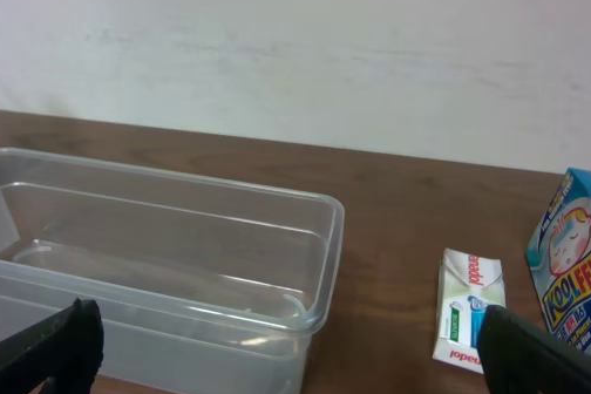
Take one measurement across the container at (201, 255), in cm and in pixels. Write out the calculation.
Real span: about 15.8 cm
Edge pixels: (104, 374), (136, 167)
Span in pixels = sqrt((136 - 104)^2 + (374 - 167)^2) = 209 px
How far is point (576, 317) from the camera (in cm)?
28.3
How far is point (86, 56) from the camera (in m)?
0.624
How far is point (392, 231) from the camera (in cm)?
42.8
